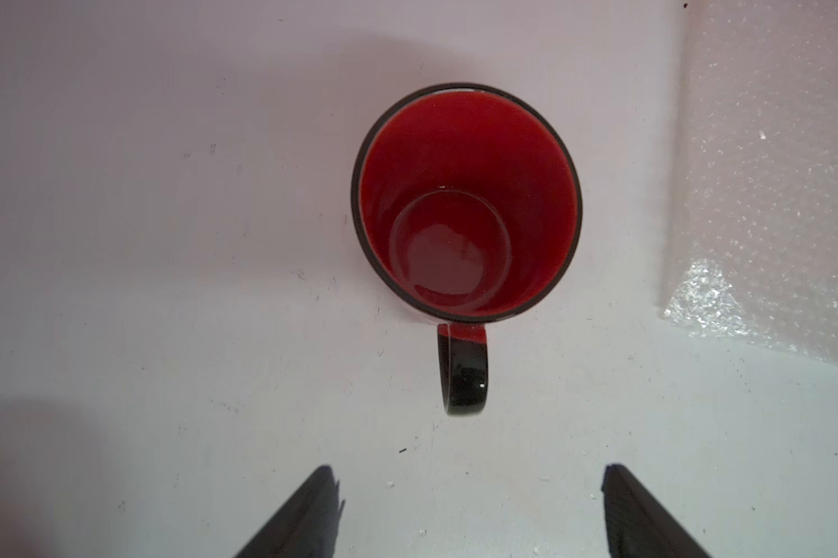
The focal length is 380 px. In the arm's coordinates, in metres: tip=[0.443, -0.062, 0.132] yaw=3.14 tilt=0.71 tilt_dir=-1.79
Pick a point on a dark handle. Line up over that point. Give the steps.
Dark handle: pixel (465, 373)
Where the gripper would land: (429, 425)
Error right in the image ≈ 0.006 m
Error up in the image ≈ 0.026 m
Image right, in the arm's axes = (cos(yaw), sin(yaw)) = (cos(3.14), sin(3.14)) = (-1.000, 0.002)
Image up, in the arm's axes = (-sin(yaw), cos(yaw)) = (-0.002, -1.000)
Move = error right × image right + error up × image up = 0.006 × (-1.000, 0.002) + 0.026 × (-0.002, -1.000) = (-0.006, -0.026) m
Target = tip + move = (0.443, -0.062) + (-0.006, -0.026) = (0.437, -0.088) m
Length of the move = √((-0.006)² + (-0.026)²) = 0.027 m
Lined up before the move (within 0.02 m)? 0.027 ≥ 0.02, so no
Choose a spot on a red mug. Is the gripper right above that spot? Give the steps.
Red mug: pixel (468, 202)
Where the gripper would land: (429, 425)
Error right in the image ≈ 0.020 m
Error up in the image ≈ 0.118 m
Image right, in the arm's axes = (cos(yaw), sin(yaw)) = (cos(3.14), sin(3.14)) = (-1.000, 0.002)
Image up, in the arm's axes = (-sin(yaw), cos(yaw)) = (-0.002, -1.000)
Move = error right × image right + error up × image up = 0.020 × (-1.000, 0.002) + 0.118 × (-0.002, -1.000) = (-0.020, -0.118) m
Target = tip + move = (0.443, -0.062) + (-0.020, -0.118) = (0.423, -0.180) m
Length of the move = √((-0.020)² + (-0.118)²) = 0.120 m
Lined up (within 0.02 m)? 0.120 ≥ 0.02, so no
